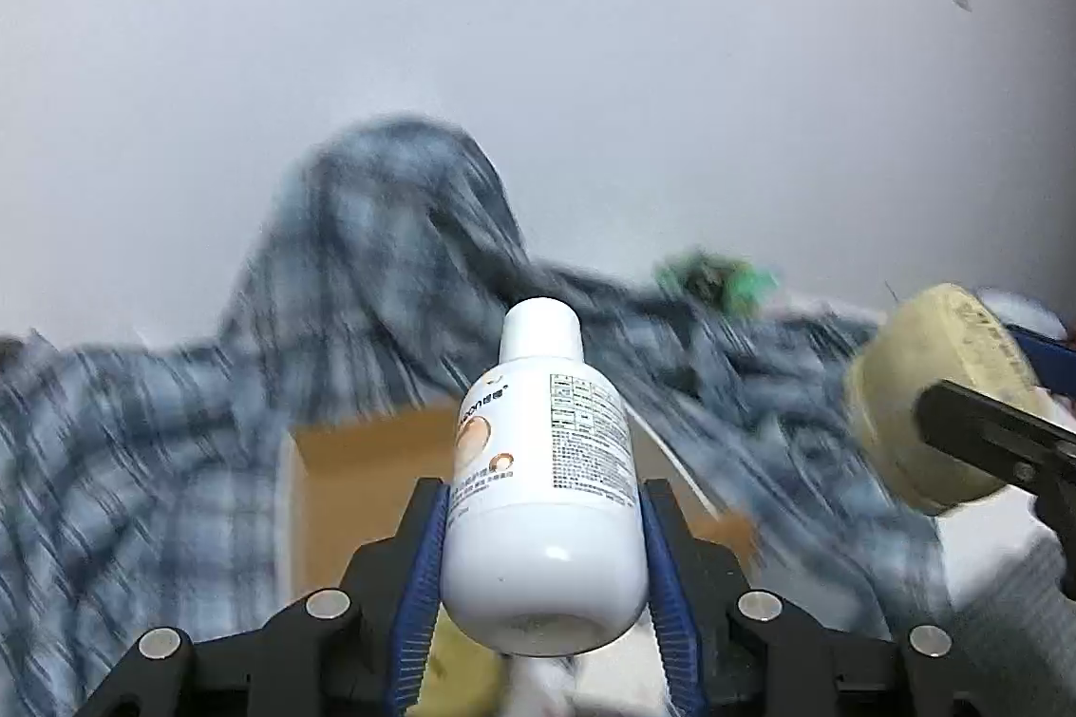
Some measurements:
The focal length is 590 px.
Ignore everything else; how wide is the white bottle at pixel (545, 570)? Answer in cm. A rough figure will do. About 3 cm.
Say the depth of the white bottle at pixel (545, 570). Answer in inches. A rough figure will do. It's roughly 4 in from the lens.
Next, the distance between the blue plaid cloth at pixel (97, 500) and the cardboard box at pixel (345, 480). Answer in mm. Estimated: 190 mm.
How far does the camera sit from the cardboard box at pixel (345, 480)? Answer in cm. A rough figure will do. 40 cm, roughly.
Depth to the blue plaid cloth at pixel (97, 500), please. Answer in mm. 306 mm from the camera.
